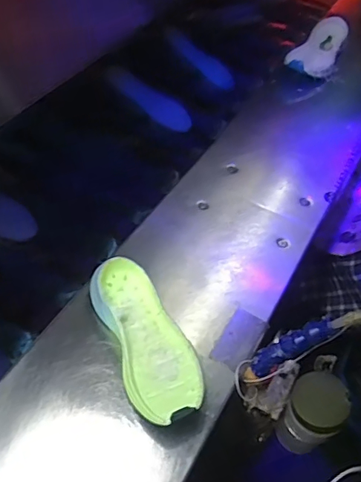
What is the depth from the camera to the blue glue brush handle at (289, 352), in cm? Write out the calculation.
Opposite edges: (250, 369), (329, 323)
True span across the view ≈ 10.2 cm
Span in the image = sqrt((329 - 250)^2 + (369 - 323)^2) = 91 px
Focal length ≈ 470 px
Depth = focal length * true span / span in the image = 470 * 10.2 / 91 = 52.7 cm
